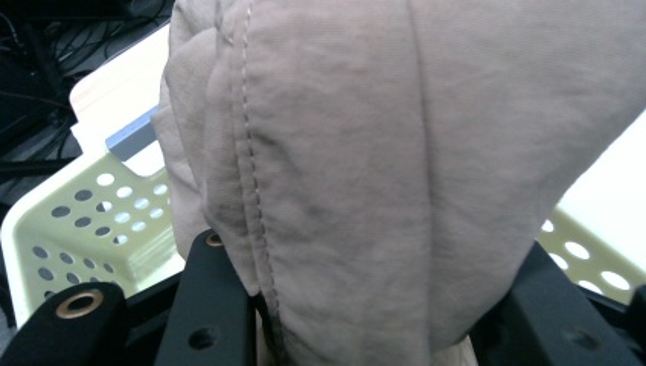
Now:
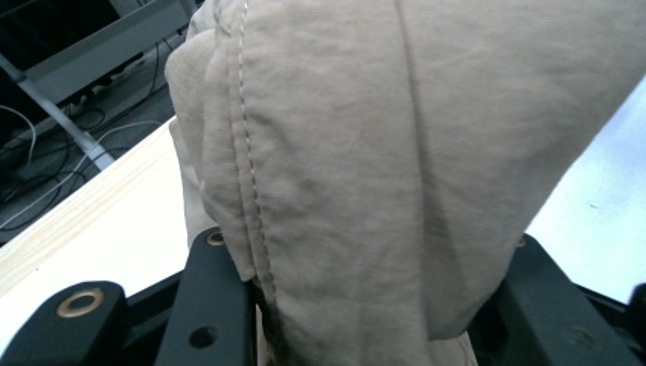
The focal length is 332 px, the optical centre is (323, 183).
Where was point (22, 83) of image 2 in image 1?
out of view
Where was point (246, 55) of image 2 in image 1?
moved
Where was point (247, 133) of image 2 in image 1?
moved
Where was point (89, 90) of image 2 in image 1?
out of view
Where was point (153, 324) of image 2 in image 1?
on the gripper
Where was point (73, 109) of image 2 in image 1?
out of view
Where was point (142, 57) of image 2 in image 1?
out of view
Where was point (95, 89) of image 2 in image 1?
out of view
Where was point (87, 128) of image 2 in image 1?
out of view
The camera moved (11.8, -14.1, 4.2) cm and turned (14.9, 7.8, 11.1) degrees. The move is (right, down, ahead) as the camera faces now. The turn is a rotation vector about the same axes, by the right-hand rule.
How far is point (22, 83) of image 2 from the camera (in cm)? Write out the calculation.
Same point in image 1: out of view, so can't triangulate
Estimated depth ~ 120.3 cm
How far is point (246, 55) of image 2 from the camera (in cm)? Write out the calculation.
Same point in image 1: it moved, so can't triangulate
Estimated depth ~ 5.8 cm
